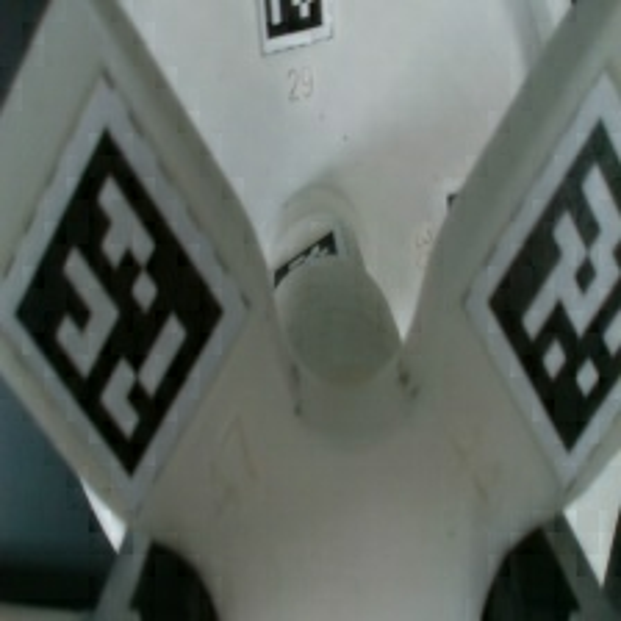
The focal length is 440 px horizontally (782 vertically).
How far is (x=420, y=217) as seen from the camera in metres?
0.170

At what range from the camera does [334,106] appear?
0.525 feet

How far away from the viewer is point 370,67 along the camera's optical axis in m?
0.158

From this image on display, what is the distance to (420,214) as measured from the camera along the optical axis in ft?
0.556

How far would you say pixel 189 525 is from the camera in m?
0.065

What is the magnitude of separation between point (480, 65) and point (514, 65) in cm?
1.2

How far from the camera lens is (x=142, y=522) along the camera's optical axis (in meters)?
0.064

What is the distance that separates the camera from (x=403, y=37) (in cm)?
15.6

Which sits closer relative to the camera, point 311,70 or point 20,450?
point 311,70

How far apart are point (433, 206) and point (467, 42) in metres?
0.035

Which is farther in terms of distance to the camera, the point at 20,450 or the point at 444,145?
the point at 20,450

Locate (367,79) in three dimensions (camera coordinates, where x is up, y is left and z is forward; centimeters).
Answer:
(4.6, -1.9, 15.9)

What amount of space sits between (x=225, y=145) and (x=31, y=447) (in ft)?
0.371

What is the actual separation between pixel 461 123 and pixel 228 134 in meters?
0.086

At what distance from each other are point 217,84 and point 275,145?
0.078 feet

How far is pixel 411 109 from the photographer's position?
16.2 cm

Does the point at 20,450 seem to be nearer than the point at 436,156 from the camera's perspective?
No

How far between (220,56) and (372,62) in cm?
5.4

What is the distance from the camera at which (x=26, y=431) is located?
18.5cm

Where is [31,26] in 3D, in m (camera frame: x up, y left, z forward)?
(0.055, 0.099, 0.153)

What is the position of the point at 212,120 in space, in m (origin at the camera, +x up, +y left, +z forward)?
(0.038, 0.037, 0.159)
